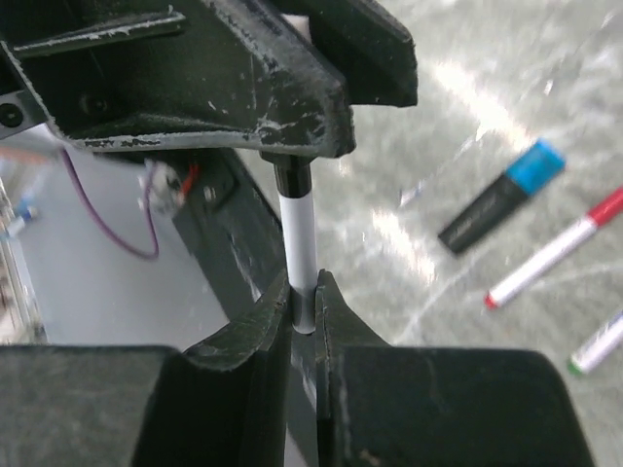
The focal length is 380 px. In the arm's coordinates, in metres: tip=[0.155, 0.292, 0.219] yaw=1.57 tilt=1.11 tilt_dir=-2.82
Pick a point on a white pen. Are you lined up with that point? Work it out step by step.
White pen: pixel (297, 243)
Where the gripper would land if lowered straight down: (447, 282)
Error right in the picture: about 0.017 m, after correcting for the viewing angle (in raw pixels, the point is left of the landing spot)
Error up in the picture: about 0.010 m
Picture right, in the arm's axes = (cos(yaw), sin(yaw)) = (cos(1.57), sin(1.57)) = (0.001, 1.000)
Picture up, in the arm's axes = (-sin(yaw), cos(yaw)) = (-1.000, 0.001)
Move = error right * picture right + error up * picture up = 0.017 * (0.001, 1.000) + 0.010 * (-1.000, 0.001) = (-0.010, 0.017) m
New position = tip + move = (0.155, 0.292) + (-0.010, 0.017) = (0.145, 0.309) m
Length of the move = sqrt((-0.010)^2 + 0.017^2) = 0.01972 m
Lined up (within 0.02 m)? 0.01972 < 0.02, so yes
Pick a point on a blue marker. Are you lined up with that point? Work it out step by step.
Blue marker: pixel (499, 197)
Where the gripper would land if lowered straight down: (447, 282)
Error right in the picture: about 0.047 m
Error up in the picture: about 0.063 m
Picture right, in the arm's axes = (cos(yaw), sin(yaw)) = (cos(1.57), sin(1.57)) = (0.001, 1.000)
Picture up, in the arm's axes = (-sin(yaw), cos(yaw)) = (-1.000, 0.001)
Move = error right * picture right + error up * picture up = 0.047 * (0.001, 1.000) + 0.063 * (-1.000, 0.001) = (-0.063, 0.047) m
New position = tip + move = (0.155, 0.292) + (-0.063, 0.047) = (0.092, 0.339) m
Length of the move = sqrt((-0.063)^2 + 0.047^2) = 0.079 m
Lined up (within 0.02 m)? 0.079 >= 0.02, so no
